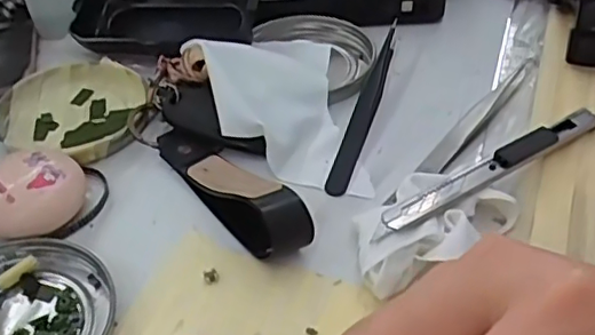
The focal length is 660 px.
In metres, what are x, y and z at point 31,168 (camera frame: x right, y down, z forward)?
(-0.117, 0.000, 0.289)

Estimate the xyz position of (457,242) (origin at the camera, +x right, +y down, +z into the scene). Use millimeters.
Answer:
(63, 30, 263)

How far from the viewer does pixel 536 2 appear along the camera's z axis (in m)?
0.423

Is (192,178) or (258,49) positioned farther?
(258,49)

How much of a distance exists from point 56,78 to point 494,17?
0.884 ft

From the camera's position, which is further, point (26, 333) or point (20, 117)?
point (20, 117)

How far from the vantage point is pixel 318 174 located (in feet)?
1.027

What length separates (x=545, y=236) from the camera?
0.279 m

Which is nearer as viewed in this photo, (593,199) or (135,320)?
(135,320)

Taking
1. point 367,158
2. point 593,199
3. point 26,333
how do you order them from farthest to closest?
1. point 367,158
2. point 593,199
3. point 26,333

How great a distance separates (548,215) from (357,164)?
3.49 inches

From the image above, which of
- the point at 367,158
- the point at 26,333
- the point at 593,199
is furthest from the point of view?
the point at 367,158

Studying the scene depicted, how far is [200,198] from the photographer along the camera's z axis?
0.301 metres

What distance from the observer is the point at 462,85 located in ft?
1.207

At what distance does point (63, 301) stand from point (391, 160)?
6.36 inches

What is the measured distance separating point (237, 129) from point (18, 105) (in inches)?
5.18

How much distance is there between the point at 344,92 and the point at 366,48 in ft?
0.153

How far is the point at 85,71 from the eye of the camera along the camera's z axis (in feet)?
1.232

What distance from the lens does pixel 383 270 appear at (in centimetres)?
25.4

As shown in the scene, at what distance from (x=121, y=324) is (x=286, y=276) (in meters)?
0.067

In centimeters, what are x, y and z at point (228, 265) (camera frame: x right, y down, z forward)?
(-2.9, 4.1, 27.4)

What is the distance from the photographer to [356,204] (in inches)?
11.77

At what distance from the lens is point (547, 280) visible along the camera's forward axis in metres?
0.130
